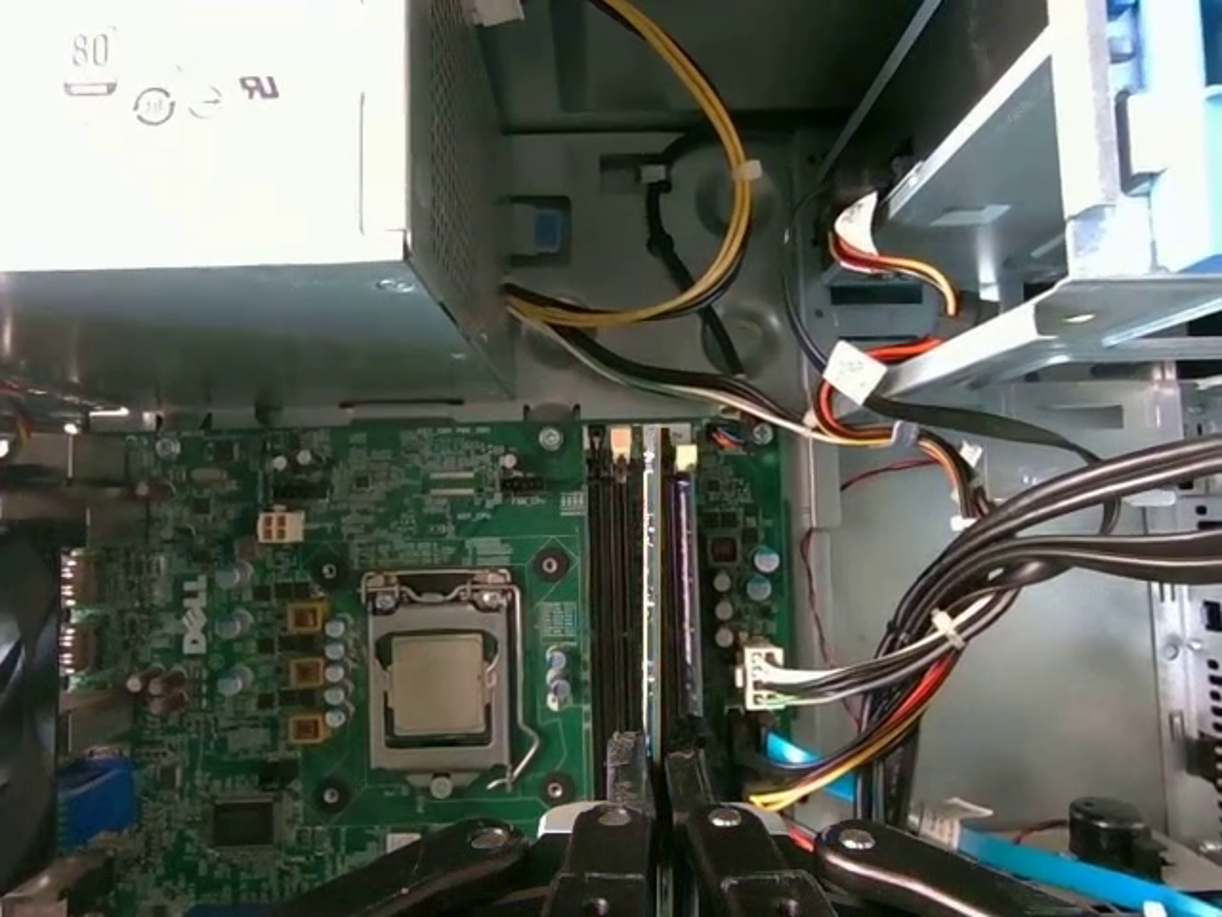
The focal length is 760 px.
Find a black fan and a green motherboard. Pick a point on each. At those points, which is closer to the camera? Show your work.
Black fan: pixel (35, 831), depth: about 19.5 cm
Green motherboard: pixel (294, 717), depth: about 24.7 cm
Comparison: 19.5 < 24.7
Closer to the camera: black fan
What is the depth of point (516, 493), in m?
0.258
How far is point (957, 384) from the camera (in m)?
0.187
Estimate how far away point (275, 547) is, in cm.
25.8
